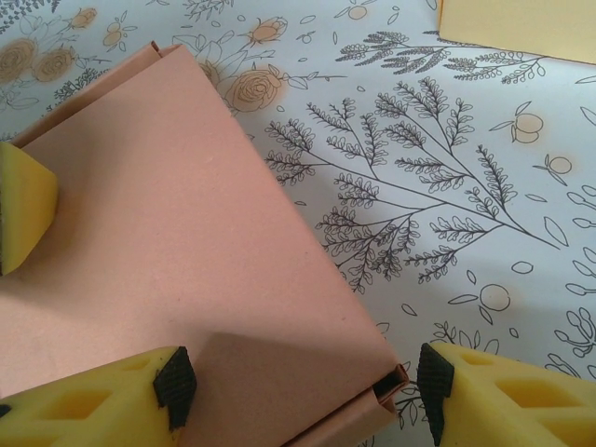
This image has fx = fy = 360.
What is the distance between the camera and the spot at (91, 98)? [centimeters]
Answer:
Depth: 14.1 centimeters.
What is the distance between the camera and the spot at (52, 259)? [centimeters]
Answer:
Depth: 11.4 centimeters.
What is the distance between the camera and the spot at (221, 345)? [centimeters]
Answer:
Depth: 9.3 centimeters.
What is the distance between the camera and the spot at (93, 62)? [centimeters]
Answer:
Depth: 21.9 centimeters.
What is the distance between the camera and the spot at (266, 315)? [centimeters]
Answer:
Depth: 9.4 centimeters.
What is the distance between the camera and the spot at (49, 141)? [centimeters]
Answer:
Depth: 13.6 centimeters.
